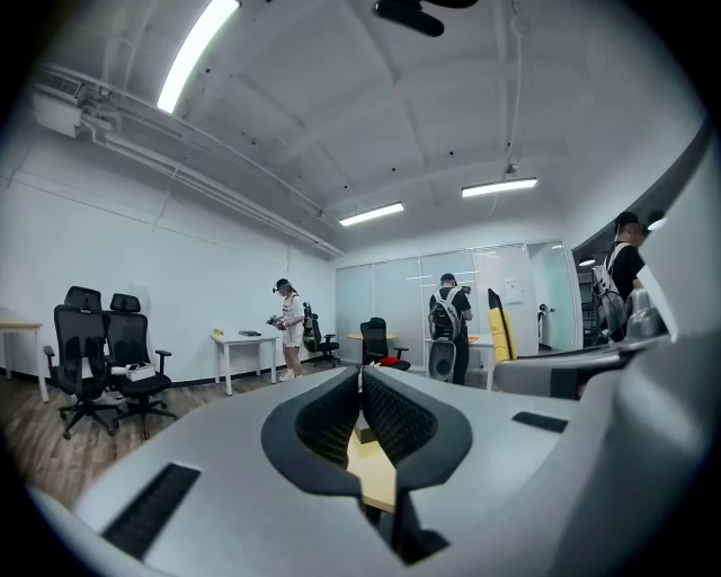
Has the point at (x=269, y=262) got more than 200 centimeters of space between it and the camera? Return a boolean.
True
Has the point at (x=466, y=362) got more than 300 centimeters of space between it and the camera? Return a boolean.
False
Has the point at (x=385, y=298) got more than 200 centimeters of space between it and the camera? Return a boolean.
True
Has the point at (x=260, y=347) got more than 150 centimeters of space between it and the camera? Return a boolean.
True
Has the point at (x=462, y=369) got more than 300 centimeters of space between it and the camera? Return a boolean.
False
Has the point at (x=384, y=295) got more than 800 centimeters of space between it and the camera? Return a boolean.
False
